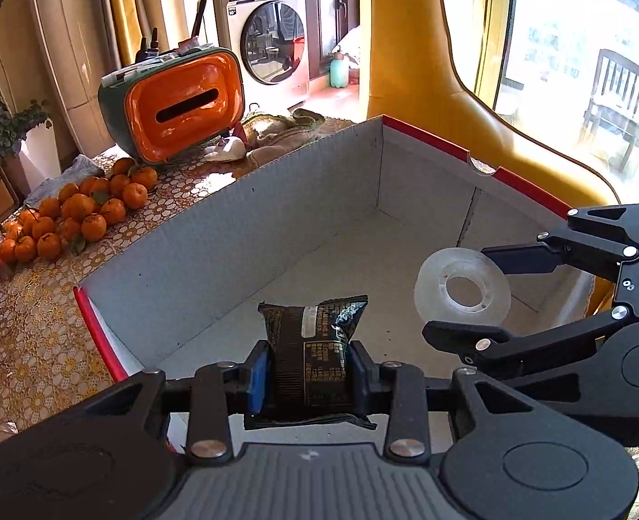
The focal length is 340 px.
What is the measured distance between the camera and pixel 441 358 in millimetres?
236

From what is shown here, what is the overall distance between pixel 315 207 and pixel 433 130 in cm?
42.8

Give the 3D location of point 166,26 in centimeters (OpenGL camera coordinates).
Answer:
(-61.3, 95.6, -103.4)

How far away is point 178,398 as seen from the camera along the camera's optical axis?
0.275 ft

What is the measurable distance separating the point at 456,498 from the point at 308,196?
247mm

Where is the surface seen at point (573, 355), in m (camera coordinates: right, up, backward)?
(0.093, -0.034, -0.095)

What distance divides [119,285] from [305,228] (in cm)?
15.9

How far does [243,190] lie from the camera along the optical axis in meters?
0.22

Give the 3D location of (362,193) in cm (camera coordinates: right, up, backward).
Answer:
(4.2, 6.5, -32.3)

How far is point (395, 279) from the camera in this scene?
29.1cm

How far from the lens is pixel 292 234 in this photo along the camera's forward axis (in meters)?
0.28

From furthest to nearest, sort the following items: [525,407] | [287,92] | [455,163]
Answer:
1. [287,92]
2. [455,163]
3. [525,407]

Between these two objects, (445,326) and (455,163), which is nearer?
(445,326)

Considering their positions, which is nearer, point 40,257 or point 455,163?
point 455,163

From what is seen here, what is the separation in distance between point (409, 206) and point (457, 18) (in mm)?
534

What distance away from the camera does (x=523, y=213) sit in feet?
0.74

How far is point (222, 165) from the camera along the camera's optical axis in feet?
1.44

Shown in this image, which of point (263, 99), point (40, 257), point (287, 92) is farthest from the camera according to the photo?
point (287, 92)

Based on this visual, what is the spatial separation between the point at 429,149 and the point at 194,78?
0.34 meters

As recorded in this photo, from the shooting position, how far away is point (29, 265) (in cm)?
32.2

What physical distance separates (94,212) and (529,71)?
2400 mm

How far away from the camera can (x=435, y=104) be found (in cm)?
56.5

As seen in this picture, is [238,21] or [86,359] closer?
[86,359]
